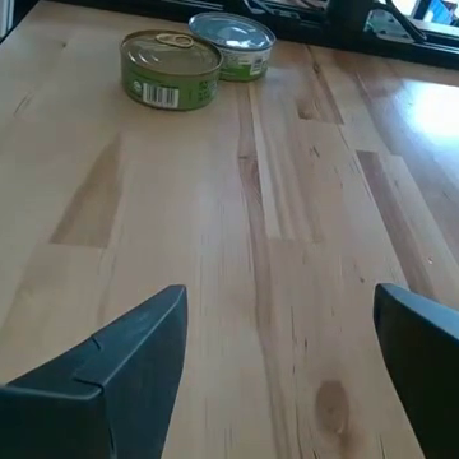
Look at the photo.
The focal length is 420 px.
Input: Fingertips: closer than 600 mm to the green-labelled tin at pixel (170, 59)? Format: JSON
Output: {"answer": true}
